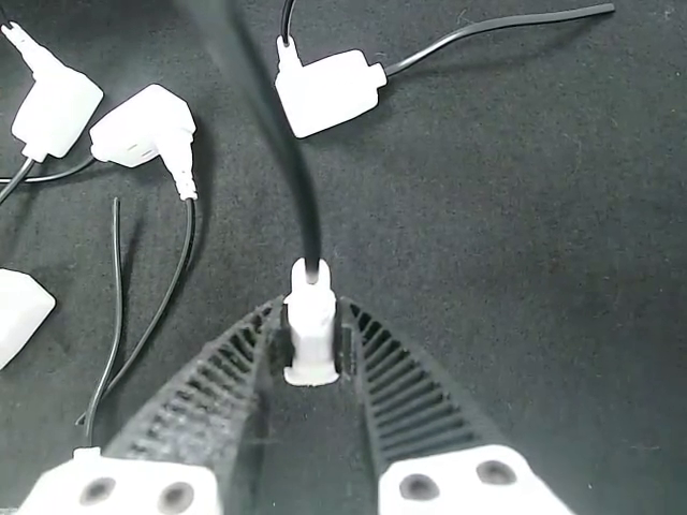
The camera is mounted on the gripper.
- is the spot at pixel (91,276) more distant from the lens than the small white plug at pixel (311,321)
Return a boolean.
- true
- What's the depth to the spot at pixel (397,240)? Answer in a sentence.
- The z-distance from the camera to the spot at pixel (397,240) is 0.246 metres.
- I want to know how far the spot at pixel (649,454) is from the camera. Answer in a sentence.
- The spot at pixel (649,454) has a depth from the camera of 0.205 metres.
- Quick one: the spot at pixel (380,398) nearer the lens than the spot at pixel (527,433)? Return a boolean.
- true
